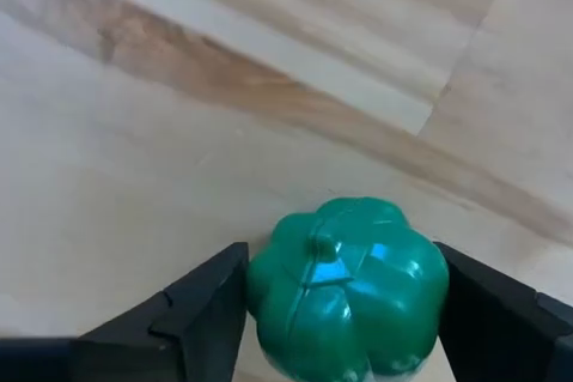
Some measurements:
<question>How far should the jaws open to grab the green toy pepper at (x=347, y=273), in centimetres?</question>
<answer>4.2</answer>
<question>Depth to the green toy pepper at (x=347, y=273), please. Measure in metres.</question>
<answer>0.081</answer>
